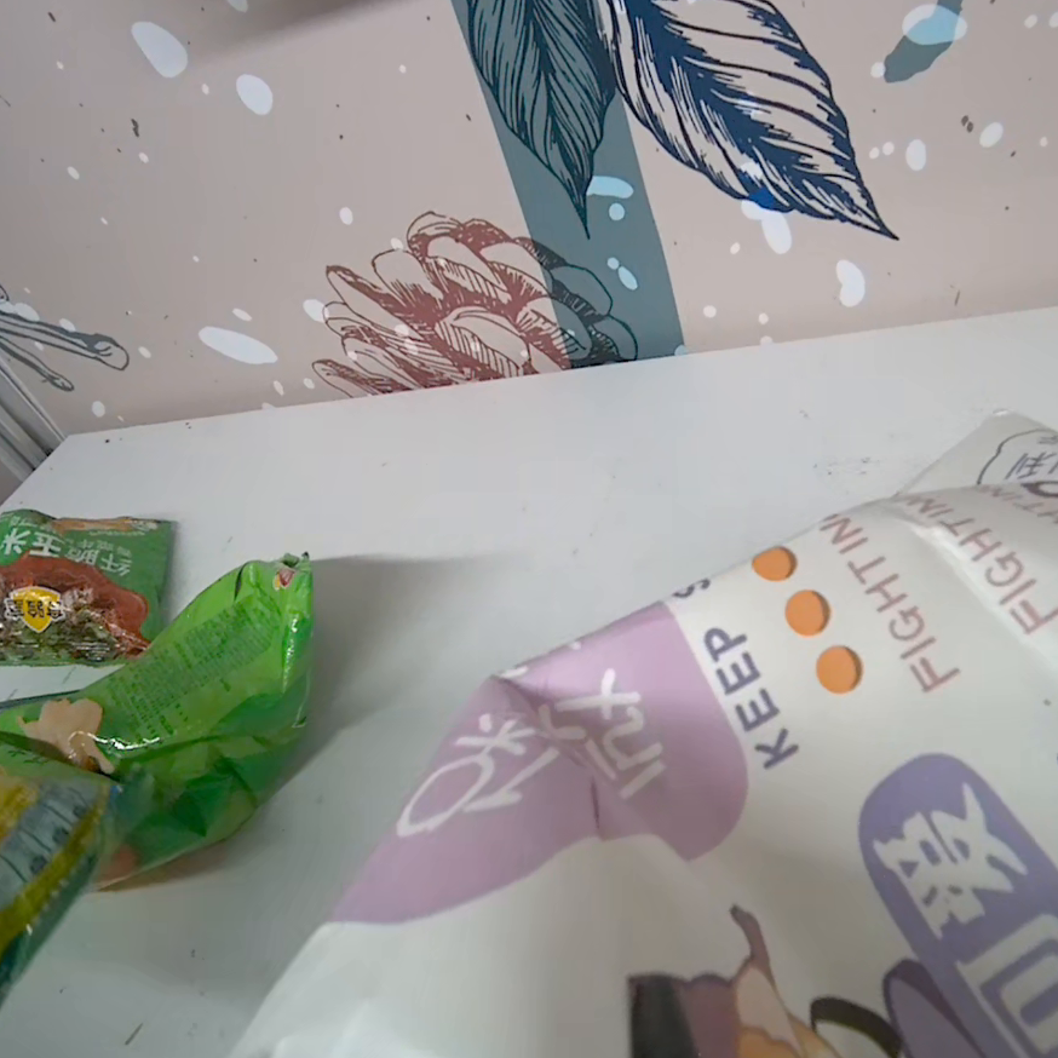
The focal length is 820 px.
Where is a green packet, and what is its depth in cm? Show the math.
Position in the image: (193, 722)
Edge pixels: (134, 659), (230, 834)
Apparent span = √((230 − 134)² + (834 − 659)²) = 200 px
Actual span ≈ 8.7 cm
Distance = focal length × actual span / apparent span = 820 × 8.7 / 200 = 35.7 cm
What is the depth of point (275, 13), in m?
0.485
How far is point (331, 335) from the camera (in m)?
0.633
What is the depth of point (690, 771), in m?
0.137
